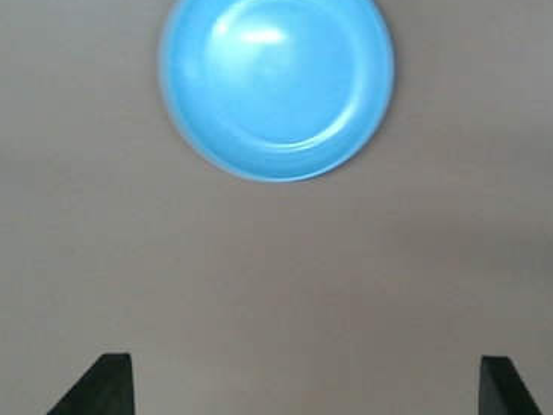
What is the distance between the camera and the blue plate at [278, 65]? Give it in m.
~0.524 metres
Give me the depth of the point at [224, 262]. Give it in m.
~0.582 metres
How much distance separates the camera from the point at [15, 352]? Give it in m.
~0.634 metres
